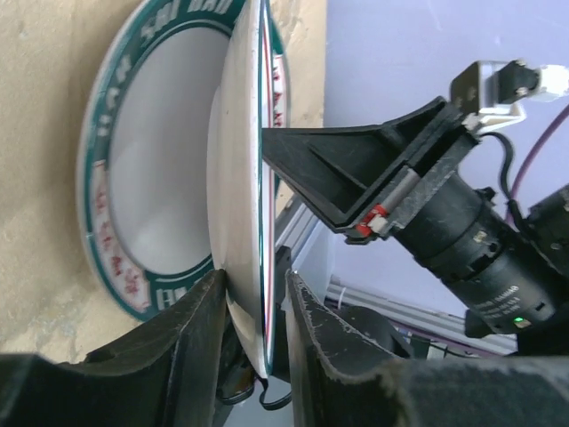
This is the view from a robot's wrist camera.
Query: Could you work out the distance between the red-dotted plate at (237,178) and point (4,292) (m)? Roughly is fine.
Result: They're about 0.11 metres apart.
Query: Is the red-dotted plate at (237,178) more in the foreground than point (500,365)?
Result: no
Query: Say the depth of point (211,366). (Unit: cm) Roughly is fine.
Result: Point (211,366) sits about 11 centimetres away.
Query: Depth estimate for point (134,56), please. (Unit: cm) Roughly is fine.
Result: 17 centimetres.
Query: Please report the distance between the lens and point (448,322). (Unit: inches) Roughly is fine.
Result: Looks like 26 inches.
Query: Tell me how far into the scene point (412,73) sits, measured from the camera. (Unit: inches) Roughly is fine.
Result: Maybe 18 inches.
